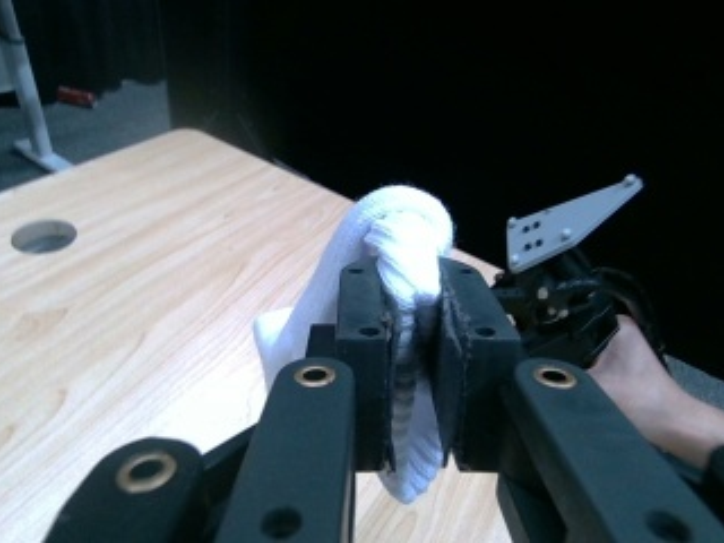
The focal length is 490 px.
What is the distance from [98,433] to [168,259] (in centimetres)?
17.2

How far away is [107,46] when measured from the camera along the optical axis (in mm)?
1991

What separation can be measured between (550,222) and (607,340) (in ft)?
0.267

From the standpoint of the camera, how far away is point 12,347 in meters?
0.335

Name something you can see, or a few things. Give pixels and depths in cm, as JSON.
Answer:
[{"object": "sock", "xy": [392, 240], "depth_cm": 11.2}]

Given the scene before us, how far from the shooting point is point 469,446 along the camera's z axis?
0.081 meters

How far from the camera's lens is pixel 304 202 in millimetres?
538

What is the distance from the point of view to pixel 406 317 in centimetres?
9.7

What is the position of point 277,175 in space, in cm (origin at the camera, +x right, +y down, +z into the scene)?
(-9.9, -11.2, 57.3)

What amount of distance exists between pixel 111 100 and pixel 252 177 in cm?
184.4

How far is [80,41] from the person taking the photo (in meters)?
1.893

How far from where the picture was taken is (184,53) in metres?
1.295

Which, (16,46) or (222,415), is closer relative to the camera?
(222,415)

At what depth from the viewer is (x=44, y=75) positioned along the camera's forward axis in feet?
6.030

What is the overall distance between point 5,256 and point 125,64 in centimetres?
203.7

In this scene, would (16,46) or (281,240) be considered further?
(16,46)

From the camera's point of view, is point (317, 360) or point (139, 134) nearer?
point (317, 360)

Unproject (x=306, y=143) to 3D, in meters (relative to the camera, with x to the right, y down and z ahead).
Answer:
(-0.138, -0.317, 1.217)
